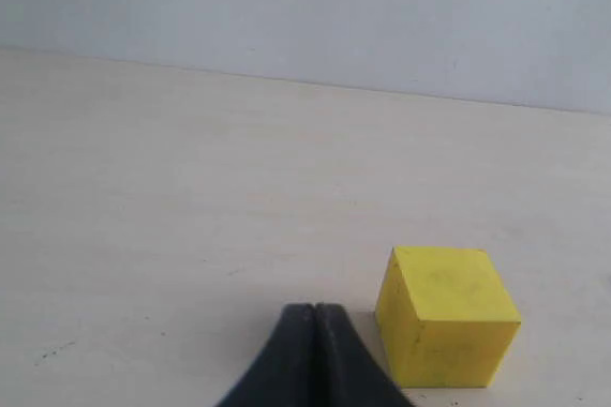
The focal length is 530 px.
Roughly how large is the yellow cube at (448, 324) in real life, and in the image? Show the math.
Physical size ≈ 8.2 cm
Edge pixels: (448, 247), (448, 388)
Size in the image = 388 - 247 = 141 px
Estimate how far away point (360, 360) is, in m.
0.090
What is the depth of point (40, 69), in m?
0.589
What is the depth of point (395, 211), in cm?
45.0
